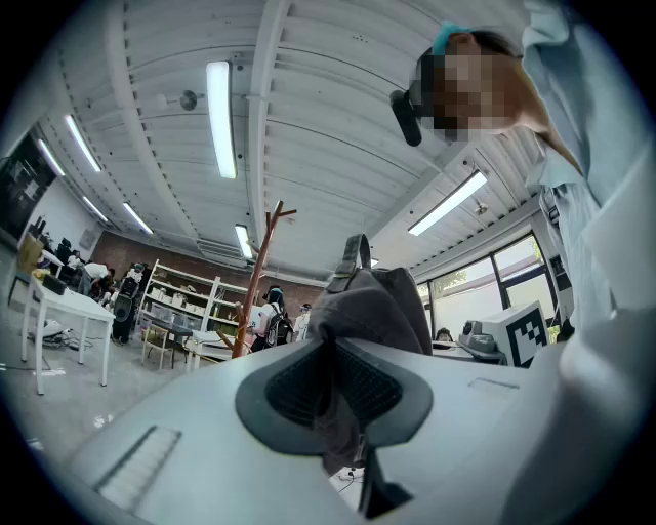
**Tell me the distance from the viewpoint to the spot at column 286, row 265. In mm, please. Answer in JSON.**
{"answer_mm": 4355}

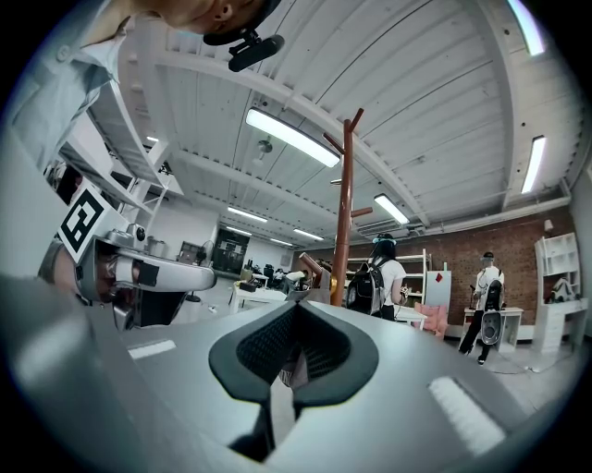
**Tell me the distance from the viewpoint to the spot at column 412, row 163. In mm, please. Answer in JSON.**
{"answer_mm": 1619}

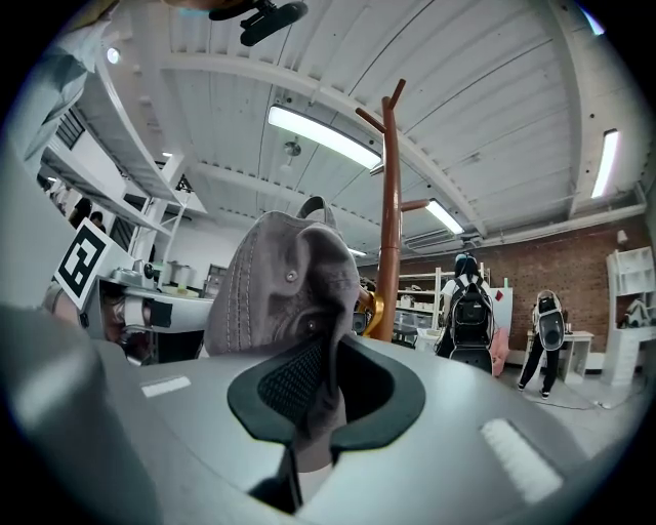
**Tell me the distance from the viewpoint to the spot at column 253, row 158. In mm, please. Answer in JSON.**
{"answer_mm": 2054}

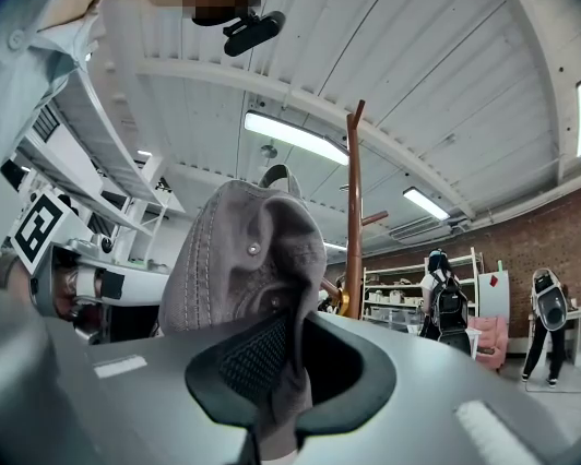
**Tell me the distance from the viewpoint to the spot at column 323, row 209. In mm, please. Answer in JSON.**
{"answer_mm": 3428}

